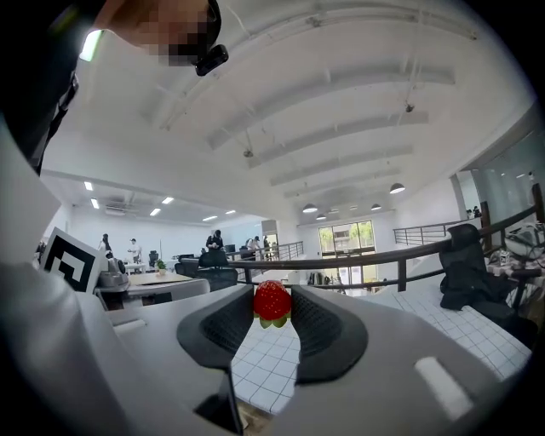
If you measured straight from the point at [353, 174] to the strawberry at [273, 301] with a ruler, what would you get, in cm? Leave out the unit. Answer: 601.8
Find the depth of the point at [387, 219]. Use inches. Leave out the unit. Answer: 207.6
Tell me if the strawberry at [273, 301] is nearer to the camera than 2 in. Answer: no
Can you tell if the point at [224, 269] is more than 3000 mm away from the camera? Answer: no
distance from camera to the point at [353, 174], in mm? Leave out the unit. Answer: 4683
